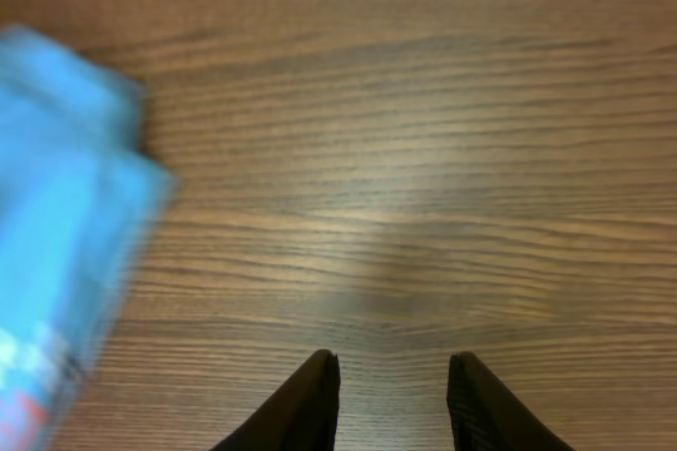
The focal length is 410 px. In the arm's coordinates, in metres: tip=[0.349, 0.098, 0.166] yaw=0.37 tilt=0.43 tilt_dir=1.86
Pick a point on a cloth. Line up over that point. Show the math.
Cloth: at (79, 187)
Spot straight below the gripper: (383, 276)
Offset right in the picture ≈ -0.188 m
Offset up in the picture ≈ 0.057 m
Picture right, in the arm's axes = (cos(yaw), sin(yaw)) = (cos(0.37), sin(0.37)) = (0.932, 0.362)
Picture up, in the arm's axes = (-sin(yaw), cos(yaw)) = (-0.362, 0.932)
Move = offset right * picture right + offset up * picture up = -0.188 * (0.932, 0.362) + 0.057 * (-0.362, 0.932) = (-0.196, -0.015) m
Goal = tip + move = (0.349, 0.098) + (-0.196, -0.015) = (0.153, 0.083) m
Distance to move = sqrt((-0.196)^2 + (-0.015)^2) = 0.197 m
Lined up before the move (within 0.02 m)? 0.197 >= 0.02, so no
